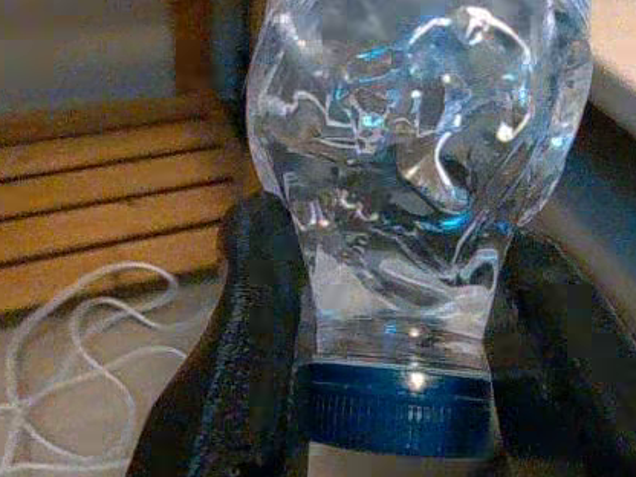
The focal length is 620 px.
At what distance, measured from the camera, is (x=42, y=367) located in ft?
2.852

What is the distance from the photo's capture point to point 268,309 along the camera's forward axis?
0.243 feet

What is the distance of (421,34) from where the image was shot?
9.0cm

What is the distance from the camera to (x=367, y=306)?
0.090 metres

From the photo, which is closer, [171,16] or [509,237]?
[509,237]

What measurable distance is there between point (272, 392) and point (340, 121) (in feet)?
0.146

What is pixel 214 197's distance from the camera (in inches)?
36.87

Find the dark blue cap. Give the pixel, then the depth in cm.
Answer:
(393, 408), 8.4 cm

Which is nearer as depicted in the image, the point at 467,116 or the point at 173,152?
the point at 467,116

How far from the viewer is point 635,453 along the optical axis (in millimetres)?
58

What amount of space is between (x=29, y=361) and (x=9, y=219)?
0.650ft

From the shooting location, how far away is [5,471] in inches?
30.83

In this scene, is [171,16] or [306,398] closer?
[306,398]

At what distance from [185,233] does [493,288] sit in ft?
2.719

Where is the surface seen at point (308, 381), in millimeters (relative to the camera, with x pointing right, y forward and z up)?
(-1, 84, -19)

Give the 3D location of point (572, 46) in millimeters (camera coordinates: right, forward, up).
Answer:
(41, 97, 31)

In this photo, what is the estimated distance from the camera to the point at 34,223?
0.875 m

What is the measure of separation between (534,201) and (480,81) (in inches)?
0.84
